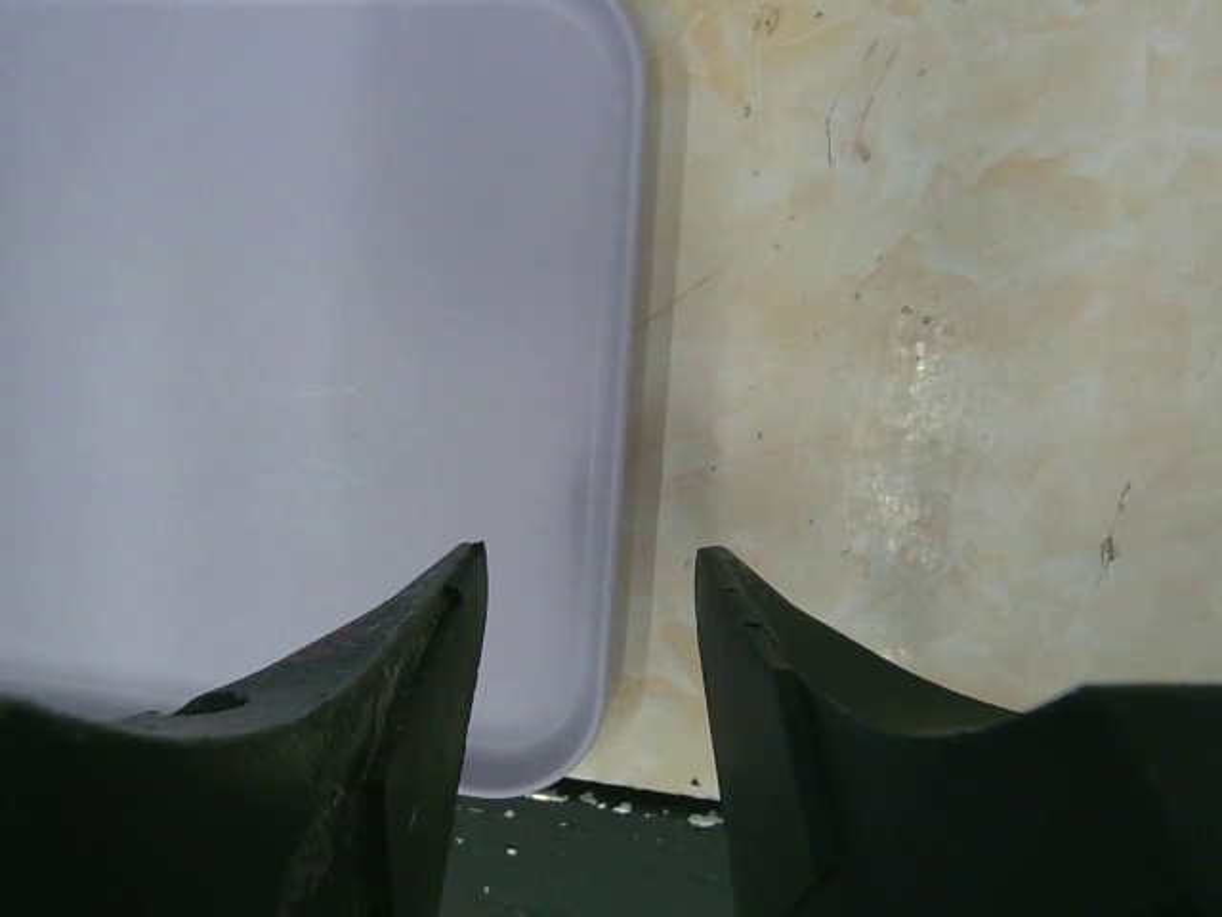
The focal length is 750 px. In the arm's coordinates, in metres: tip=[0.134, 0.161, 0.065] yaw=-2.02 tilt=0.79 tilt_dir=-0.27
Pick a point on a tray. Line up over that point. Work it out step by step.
Tray: at (319, 239)
Going straight down, the gripper lands at: (631, 519)
Gap right in the image ≈ -0.087 m
Gap up in the image ≈ 0.076 m
Image right, in the arm's axes = (cos(yaw), sin(yaw)) = (cos(-2.02), sin(-2.02)) = (-0.434, -0.901)
Image up, in the arm's axes = (-sin(yaw), cos(yaw)) = (0.901, -0.434)
Move = gap right · image right + gap up · image up = -0.087 · (-0.434, -0.901) + 0.076 · (0.901, -0.434) = (0.106, 0.045) m
New position = tip + move = (0.134, 0.161) + (0.106, 0.045) = (0.240, 0.206) m
Length of the move = √(0.106² + 0.045²) = 0.115 m
Lined up to begin with (within 0.02 m)? 0.115 ≥ 0.02, so no
